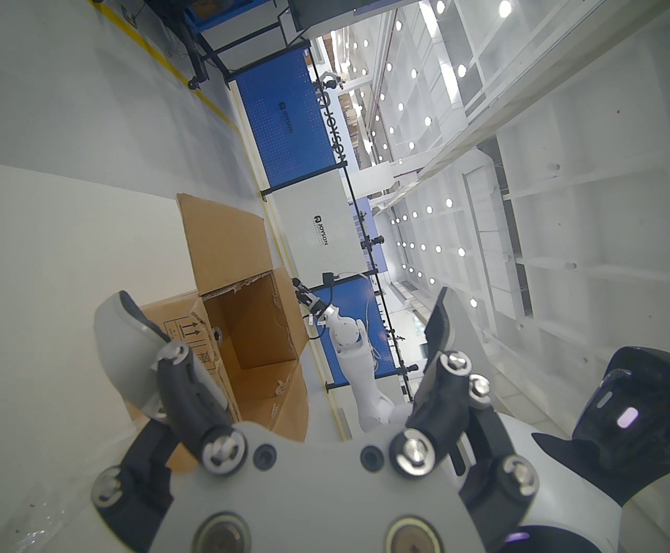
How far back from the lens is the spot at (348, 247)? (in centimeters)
323.3 centimeters from the camera.
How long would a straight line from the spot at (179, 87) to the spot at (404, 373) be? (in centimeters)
roughly 393.0 centimeters
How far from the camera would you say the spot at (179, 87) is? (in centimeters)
The spot at (179, 87) sits about 191.2 centimeters away.
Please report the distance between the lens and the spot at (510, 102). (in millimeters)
3702 millimeters.
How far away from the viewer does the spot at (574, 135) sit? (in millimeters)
Looks like 3406 millimeters.
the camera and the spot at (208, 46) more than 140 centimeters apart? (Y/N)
Y
